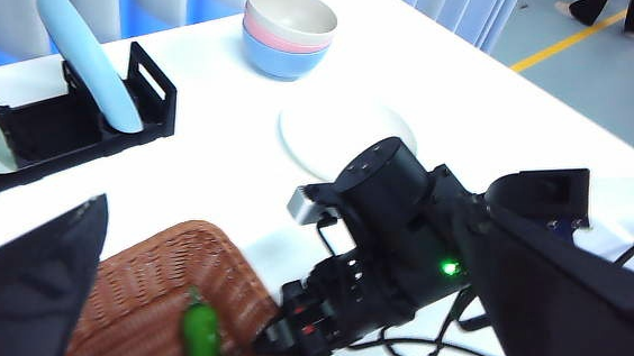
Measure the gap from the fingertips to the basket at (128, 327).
0.080 meters
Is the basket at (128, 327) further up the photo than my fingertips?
no
